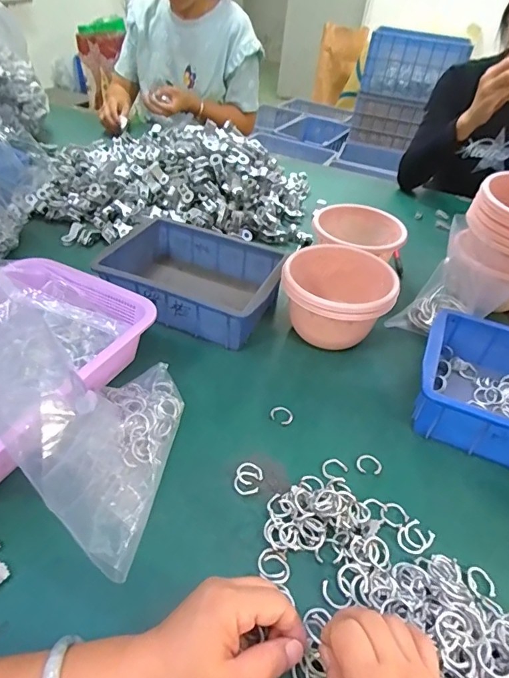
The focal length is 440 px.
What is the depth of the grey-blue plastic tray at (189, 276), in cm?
66.4
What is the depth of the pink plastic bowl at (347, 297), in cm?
60.4
